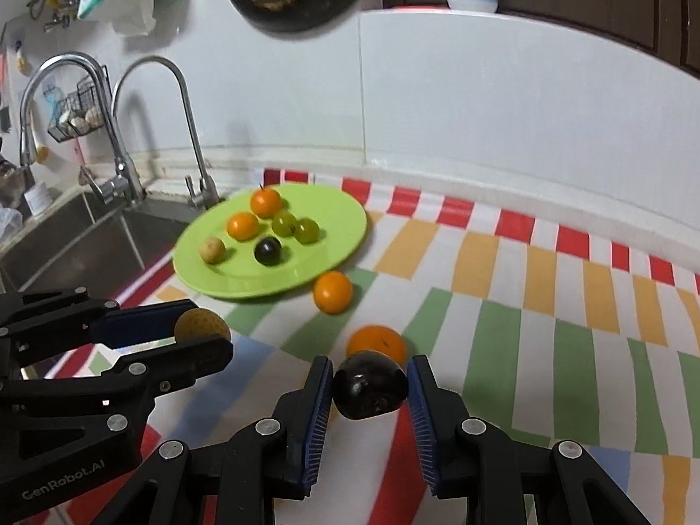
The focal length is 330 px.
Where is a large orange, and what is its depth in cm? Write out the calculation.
Pixel: (374, 337)
Endpoints: (350, 338), (406, 348)
Size in the image = sqrt((406 - 350)^2 + (348 - 338)^2) = 57 px
Real size ≈ 3.7 cm
Distance = focal length * real size / size in the image = 330 * 3.7 / 57 = 21.4 cm
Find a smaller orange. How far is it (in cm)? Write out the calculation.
Pixel: (333, 289)
Endpoints: (317, 307), (347, 277)
Size in the image = sqrt((347 - 317)^2 + (307 - 277)^2) = 42 px
Real size ≈ 3.4 cm
Distance = focal length * real size / size in the image = 330 * 3.4 / 42 = 26.7 cm
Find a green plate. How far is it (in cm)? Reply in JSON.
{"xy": [342, 220], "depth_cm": 35.9}
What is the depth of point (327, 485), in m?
0.161
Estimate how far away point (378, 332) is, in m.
0.210
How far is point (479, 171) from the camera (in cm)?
36.3
